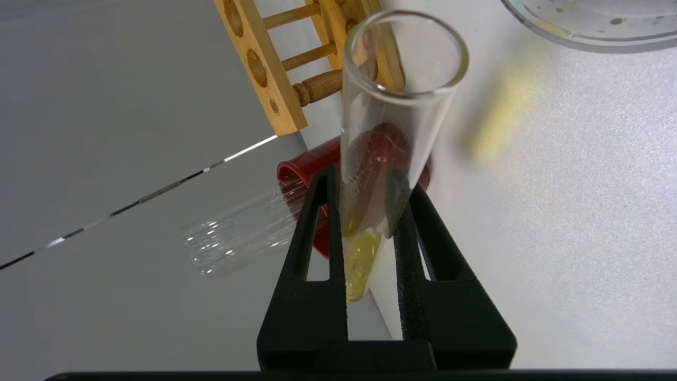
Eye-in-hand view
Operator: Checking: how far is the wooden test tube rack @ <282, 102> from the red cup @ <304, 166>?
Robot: 4.8 cm
